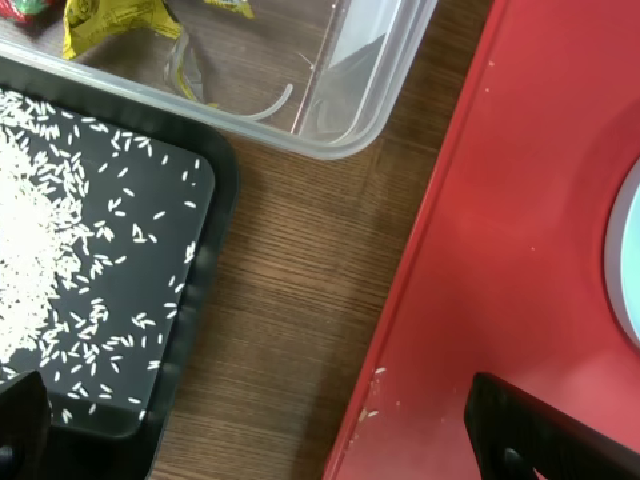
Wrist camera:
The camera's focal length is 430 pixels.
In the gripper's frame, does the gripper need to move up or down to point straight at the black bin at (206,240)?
down
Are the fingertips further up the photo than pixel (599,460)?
yes
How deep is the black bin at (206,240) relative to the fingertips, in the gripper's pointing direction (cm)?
13.7 cm
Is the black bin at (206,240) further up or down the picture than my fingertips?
up
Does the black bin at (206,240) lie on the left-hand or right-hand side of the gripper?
left
